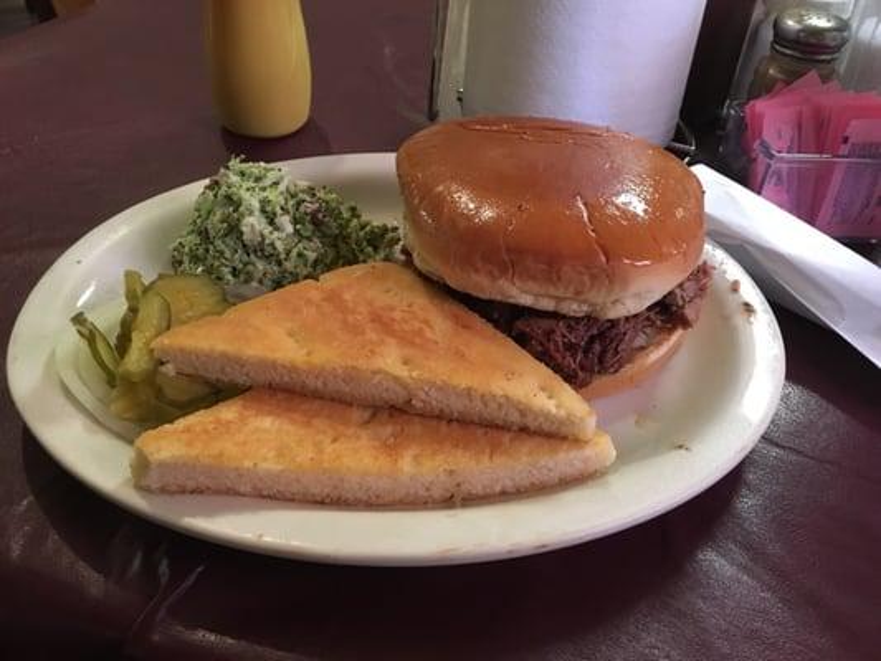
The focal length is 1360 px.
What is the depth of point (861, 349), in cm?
54.9
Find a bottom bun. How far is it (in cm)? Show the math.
Position in the image: (635, 367)
Edges: (585, 399), (685, 334)
Span in the image = √((685 - 585)² + (399 - 334)²) = 119 px
Physical span ≈ 4.6 cm
Distance from the camera = focal length · physical span / span in the image = 1360 · 4.6 / 119 = 52.6 cm
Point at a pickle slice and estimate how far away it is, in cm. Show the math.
Position in the image: (144, 336)
Edges: (131, 380), (159, 293)
Span in the image = √((159 - 131)² + (380 - 293)²) = 91 px
Physical span ≈ 3.3 cm
Distance from the camera = focal length · physical span / span in the image = 1360 · 3.3 / 91 = 49.3 cm
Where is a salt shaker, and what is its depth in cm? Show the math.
Position in the image: (800, 48)
Edges: (747, 95), (840, 17)
Span in the image = √((840 - 747)² + (95 - 17)²) = 121 px
Physical span ≈ 5.6 cm
Distance from the camera = focal length · physical span / span in the image = 1360 · 5.6 / 121 = 62.9 cm
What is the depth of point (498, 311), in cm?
52.3
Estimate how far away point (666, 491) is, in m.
0.461
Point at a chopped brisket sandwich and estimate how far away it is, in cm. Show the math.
Position in the image: (559, 240)
Edges: (404, 144), (695, 319)
Span in the image = √((695 - 404)² + (319 - 144)²) = 340 px
Physical span ≈ 12.8 cm
Distance from the camera = focal length · physical span / span in the image = 1360 · 12.8 / 340 = 51.2 cm
